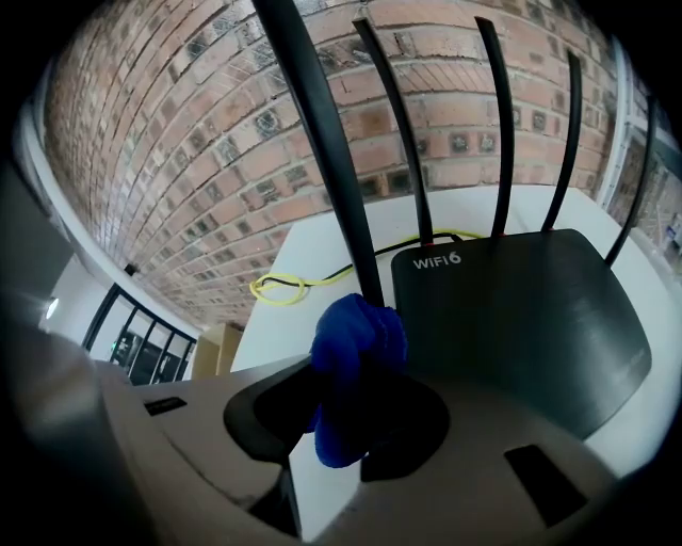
Operator: hey which is further back, the point at (236, 245) or the point at (345, 254)
Robot: the point at (236, 245)
Operator: Camera distance of the point at (265, 171)? Round it.
Robot: 29 centimetres
Operator: need distance the point at (437, 181) to the point at (441, 204)
Round it.
Robot: 6 centimetres
